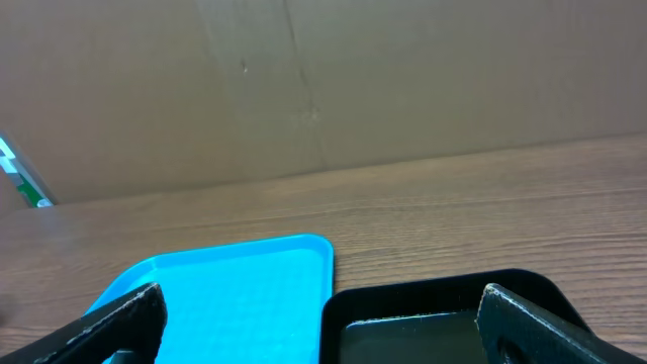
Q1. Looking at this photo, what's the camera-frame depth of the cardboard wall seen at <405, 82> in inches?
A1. about 21.9 inches

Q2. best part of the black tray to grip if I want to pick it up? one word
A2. Rim

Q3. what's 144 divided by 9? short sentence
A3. 144 divided by 9 is 16.

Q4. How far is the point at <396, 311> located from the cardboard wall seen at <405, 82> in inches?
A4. about 15.5 inches

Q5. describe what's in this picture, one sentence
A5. Two black gripper fingers reach in over a bright blue tray and a black tray on a wood-grain surface, with a plain brownish panel behind.

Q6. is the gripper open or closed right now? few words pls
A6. Open, fingers wide apart

